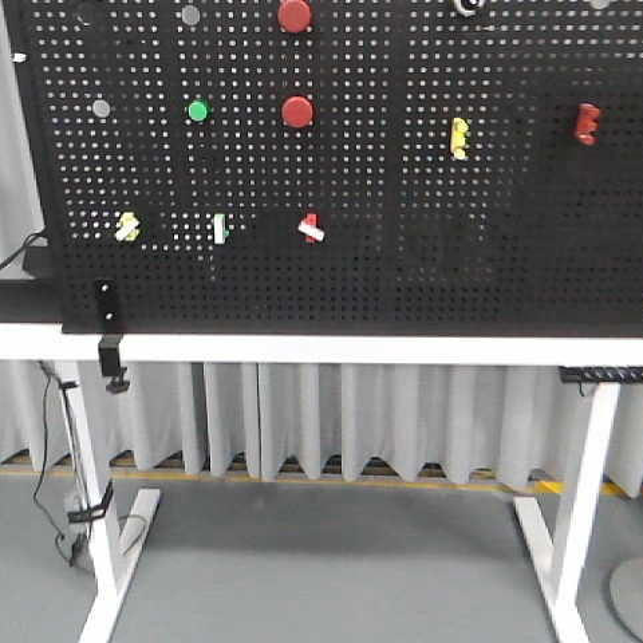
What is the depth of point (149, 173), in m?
0.907
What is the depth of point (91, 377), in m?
1.386
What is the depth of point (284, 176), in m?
0.918
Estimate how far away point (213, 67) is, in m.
0.855
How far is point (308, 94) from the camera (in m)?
0.863
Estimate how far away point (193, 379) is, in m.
1.844
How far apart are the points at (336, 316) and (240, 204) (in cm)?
22.3
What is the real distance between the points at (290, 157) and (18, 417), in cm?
153.6
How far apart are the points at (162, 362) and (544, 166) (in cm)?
130.9
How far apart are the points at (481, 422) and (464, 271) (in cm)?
109.0
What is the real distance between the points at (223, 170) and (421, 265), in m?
0.310
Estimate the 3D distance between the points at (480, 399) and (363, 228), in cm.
107.7
